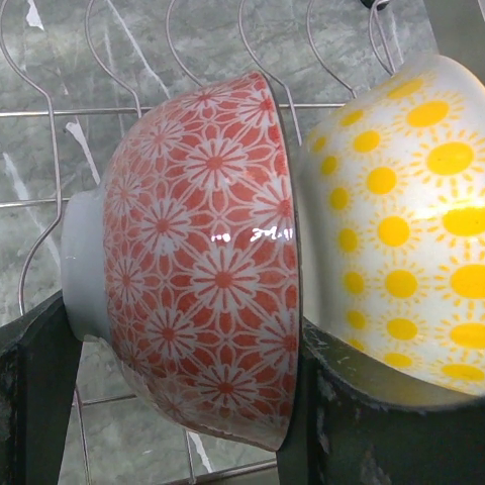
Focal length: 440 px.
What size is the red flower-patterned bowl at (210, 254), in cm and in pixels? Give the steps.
Physical size: about 8.3 cm
Edges: (175, 97), (184, 425)
Apparent size = sqrt((184 - 175)^2 + (425 - 97)^2) = 328 px
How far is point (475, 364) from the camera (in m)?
0.121
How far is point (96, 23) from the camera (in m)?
0.259
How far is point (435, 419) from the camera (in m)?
0.045
